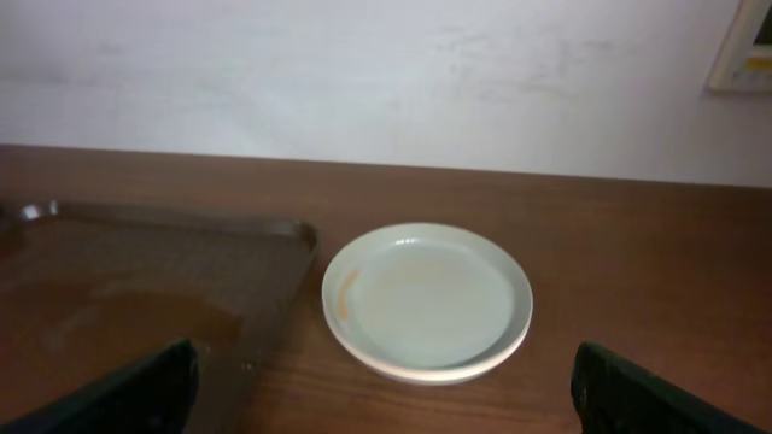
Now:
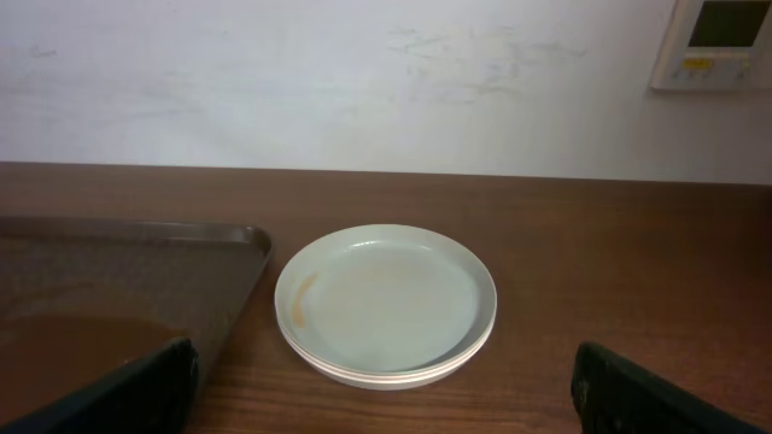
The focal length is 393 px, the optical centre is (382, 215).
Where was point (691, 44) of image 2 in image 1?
[757, 42]
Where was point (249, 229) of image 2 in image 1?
[297, 223]
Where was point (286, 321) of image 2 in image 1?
[332, 313]
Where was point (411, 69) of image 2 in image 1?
[456, 66]
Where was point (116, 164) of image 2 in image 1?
[172, 152]
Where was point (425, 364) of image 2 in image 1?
[460, 363]
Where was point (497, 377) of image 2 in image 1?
[530, 379]
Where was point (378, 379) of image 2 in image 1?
[416, 374]
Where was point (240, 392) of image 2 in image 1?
[291, 377]
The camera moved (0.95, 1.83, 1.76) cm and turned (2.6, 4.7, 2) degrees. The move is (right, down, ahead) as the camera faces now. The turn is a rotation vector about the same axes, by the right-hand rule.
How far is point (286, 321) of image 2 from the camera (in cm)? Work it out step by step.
Match in image 1: (332, 313)
Lens distortion: small
Corrected for the turn = (332, 313) rotated by (-2.6, -4.7, -2) degrees = (302, 336)
Disparity in x = 302 − 286 = 16 px
Pixels from centre = 302 − 382 = -80 px
Depth = (focal length × move right − pixels from centre × move ahead) ÷ disparity = (393 × 0.95 − (-80) × 1.76) ÷ 16 = (373.35 − (-140.8)) ÷ 16 = 514.15 ÷ 16 = 32.1 cm
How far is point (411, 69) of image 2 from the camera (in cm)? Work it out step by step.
Match in image 1: (456, 66)
Lens distortion: small
Corrected for the turn = (456, 66) rotated by (-2.6, -4.7, -2) degrees = (417, 86)
Disparity in y = 86 − 69 = 17 px
Pixels from centre = 86 − 215 = -129 px
Depth = (focal length × move down − pixels from centre × move ahead) ÷ disparity = (393 × 1.83 − (-129) × 1.76) ÷ 17 = (719.19 − (-227.04)) ÷ 17 = 946.23 ÷ 17 = 55.7 cm
